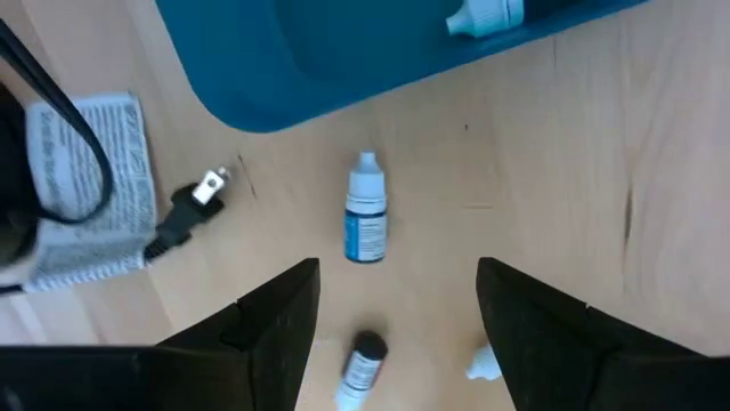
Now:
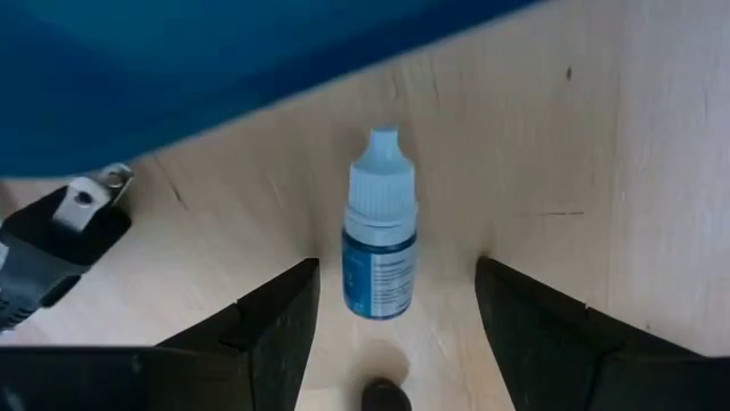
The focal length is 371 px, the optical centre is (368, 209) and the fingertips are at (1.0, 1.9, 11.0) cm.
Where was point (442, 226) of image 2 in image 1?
[407, 211]
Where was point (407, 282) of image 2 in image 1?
[381, 240]
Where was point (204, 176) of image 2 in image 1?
[270, 180]
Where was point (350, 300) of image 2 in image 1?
[347, 251]
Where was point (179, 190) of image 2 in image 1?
[255, 189]
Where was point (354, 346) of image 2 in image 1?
[347, 295]
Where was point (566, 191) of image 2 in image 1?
[476, 194]
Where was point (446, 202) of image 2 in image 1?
[408, 196]
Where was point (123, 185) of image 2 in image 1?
[226, 182]
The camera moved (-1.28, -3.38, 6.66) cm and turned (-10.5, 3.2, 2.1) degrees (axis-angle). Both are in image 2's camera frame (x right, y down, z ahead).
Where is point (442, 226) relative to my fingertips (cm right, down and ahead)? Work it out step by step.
In image 1: (407, 211)
Lens distortion: small
Without the rotation = (407, 211) rotated by (10.5, -3.2, -2.1) degrees = (385, 141)
Shift in y = 141 - 226 = -85 px
Pixels from centre = 141 - 209 = -68 px
Depth = (focal length * move down - pixels from centre * move ahead) / shift = (371 * (-3.38) - (-68) * 6.66) / (-85) = (-1253.98 - (-452.88)) / (-85) = -801.1 / (-85) = 9.4 cm
Right of the camera = (x - centre x) * depth / focal length = (442 - 368) * 9.4 / 371 = 1.9 cm
Down from the camera = (y - centre y) * depth / focal length = (226 - 209) * 9.4 / 371 = 0.4 cm
From the fingertips = (right, down, depth) - fingertips = (1.9, 0.4, 9.4) - (1.0, 1.9, 11.0) = (0.9, -1.5, -1.6) cm
Between the fingers? no
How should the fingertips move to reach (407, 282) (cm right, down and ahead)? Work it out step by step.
In image 1: (381, 240)
Lens distortion: small
Without the rotation = (381, 240) rotated by (10.5, -3.2, -2.1) degrees = (360, 172)
Shift in y = 172 - 282 = -110 px
Pixels from centre = 172 - 209 = -37 px
Depth = (focal length * move down - pixels from centre * move ahead) / shift = (371 * (-3.38) - (-37) * 6.66) / (-110) = (-1253.98 - (-246.42)) / (-110) = -1007.56 / (-110) = 9.2 cm
Right of the camera = (x - centre x) * depth / focal length = (407 - 368) * 9.2 / 371 = 1.0 cm
Down from the camera = (y - centre y) * depth / focal length = (282 - 209) * 9.2 / 371 = 1.8 cm
From the fingertips = (right, down, depth) - fingertips = (1.0, 1.8, 9.2) - (1.0, 1.9, 11.0) = (0.0, -0.1, -1.8) cm
Between the fingers? yes
